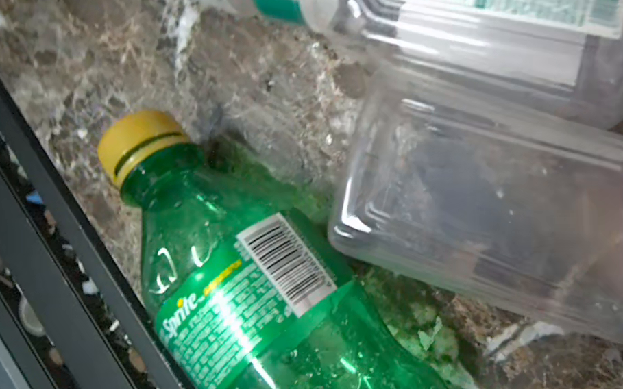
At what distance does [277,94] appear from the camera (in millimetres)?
209

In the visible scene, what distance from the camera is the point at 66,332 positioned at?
23.4 centimetres

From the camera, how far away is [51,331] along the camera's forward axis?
0.776 feet

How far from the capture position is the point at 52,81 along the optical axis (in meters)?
0.244

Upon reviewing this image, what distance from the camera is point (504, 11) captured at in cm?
12.4

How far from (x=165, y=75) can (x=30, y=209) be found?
0.085 m

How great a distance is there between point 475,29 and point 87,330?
20.3cm

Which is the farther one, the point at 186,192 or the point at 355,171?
the point at 186,192

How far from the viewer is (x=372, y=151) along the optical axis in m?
0.134

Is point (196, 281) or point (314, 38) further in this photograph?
point (314, 38)

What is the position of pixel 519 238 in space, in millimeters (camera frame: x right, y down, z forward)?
(58, 12, 119)

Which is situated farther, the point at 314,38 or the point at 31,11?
the point at 31,11

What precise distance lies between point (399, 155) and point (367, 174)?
11mm

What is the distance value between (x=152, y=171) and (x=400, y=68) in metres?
0.097

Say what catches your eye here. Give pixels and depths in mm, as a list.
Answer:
- green bottle (292, 333): 142 mm

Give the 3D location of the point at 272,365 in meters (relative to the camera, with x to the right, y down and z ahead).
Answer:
(-0.009, 0.047, 0.140)

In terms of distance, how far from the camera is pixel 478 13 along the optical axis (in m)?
0.127

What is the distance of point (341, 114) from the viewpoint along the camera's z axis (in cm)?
20.0
